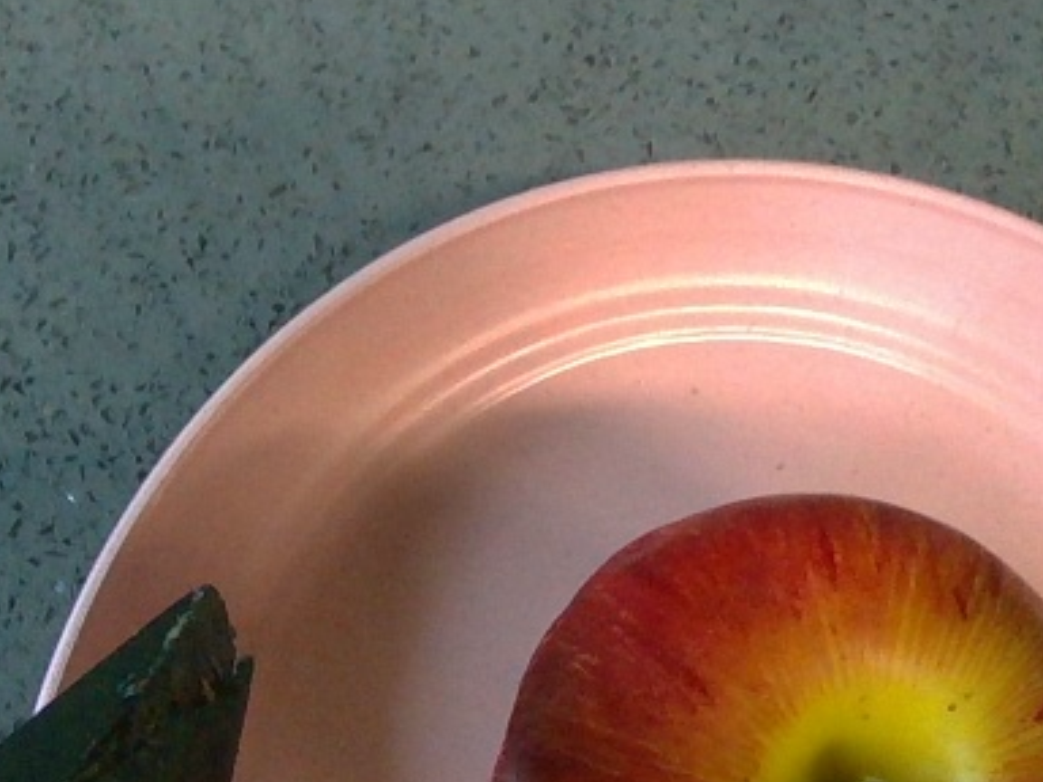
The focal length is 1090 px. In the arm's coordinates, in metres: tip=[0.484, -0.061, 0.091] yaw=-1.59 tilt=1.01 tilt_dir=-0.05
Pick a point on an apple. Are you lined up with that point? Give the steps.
Apple: at (818, 764)
Where the gripper would land if lowered vertically: (658, 619)
Gap right in the picture ≈ 0.014 m
Gap up in the picture ≈ -0.013 m
Picture right, in the arm's axes = (cos(yaw), sin(yaw)) = (cos(-1.59), sin(-1.59)) = (-0.019, -1.000)
Picture up, in the arm's axes = (-sin(yaw), cos(yaw)) = (1.000, -0.019)
Move = gap right × picture right + gap up × picture up = 0.014 × (-0.019, -1.000) + (-0.013) × (1.000, -0.019) = (-0.013, -0.014) m
Target = tip + move = (0.484, -0.061) + (-0.013, -0.014) = (0.471, -0.075) m
Distance to move = √((-0.013)² + (-0.014)²) = 0.019 m
Lined up (within 0.02 m)? 0.019 < 0.02, so yes
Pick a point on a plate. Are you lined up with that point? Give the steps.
Plate: at (607, 357)
Where the gripper would land if lowered vertically: (658, 619)
Gap right in the picture ≈ 0.000 m
Gap up in the picture ≈ 0.060 m
Picture right, in the arm's axes = (cos(yaw), sin(yaw)) = (cos(-1.59), sin(-1.59)) = (-0.019, -1.000)
Picture up, in the arm's axes = (-sin(yaw), cos(yaw)) = (1.000, -0.019)
Move = gap right × picture right + gap up × picture up = 0.000 × (-0.019, -1.000) + 0.060 × (1.000, -0.019) = (0.060, -0.001) m
Target = tip + move = (0.484, -0.061) + (0.060, -0.001) = (0.544, -0.062) m
Distance to move = √(0.060² + (-0.001)²) = 0.060 m
Lined up (within 0.02 m)? 0.060 ≥ 0.02, so no
